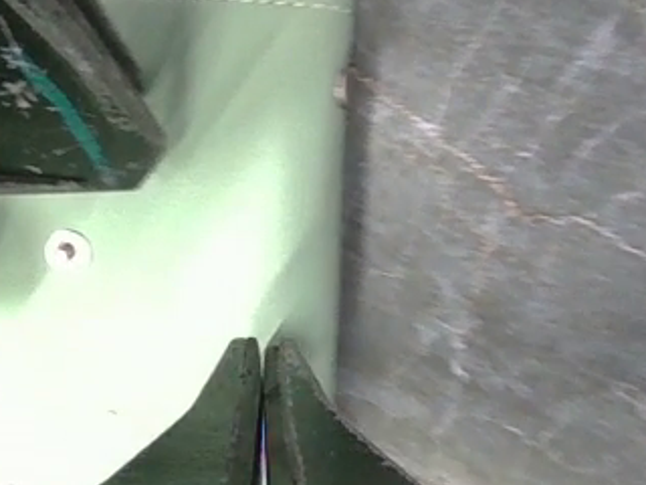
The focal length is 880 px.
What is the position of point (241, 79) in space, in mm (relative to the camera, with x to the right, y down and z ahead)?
(-15, -29, 153)

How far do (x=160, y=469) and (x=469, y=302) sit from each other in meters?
0.081

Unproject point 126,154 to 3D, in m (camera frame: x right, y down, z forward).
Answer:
(-0.032, -0.014, 0.140)

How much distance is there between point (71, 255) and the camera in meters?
0.173

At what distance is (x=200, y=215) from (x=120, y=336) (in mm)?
33

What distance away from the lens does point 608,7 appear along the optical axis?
0.142 meters

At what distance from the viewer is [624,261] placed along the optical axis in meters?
0.147

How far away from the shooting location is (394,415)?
0.163 meters

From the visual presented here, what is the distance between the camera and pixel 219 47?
0.506 feet

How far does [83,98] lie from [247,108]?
0.124 ft

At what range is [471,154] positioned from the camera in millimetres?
152

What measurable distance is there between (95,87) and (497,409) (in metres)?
0.089

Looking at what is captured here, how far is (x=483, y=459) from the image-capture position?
15.9cm

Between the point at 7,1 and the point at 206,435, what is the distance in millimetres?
55

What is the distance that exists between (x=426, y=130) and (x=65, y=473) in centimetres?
10.6

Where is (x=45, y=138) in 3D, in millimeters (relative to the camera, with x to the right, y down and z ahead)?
(-41, -15, 128)

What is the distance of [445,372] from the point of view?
0.159 meters

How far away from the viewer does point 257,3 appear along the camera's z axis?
152mm
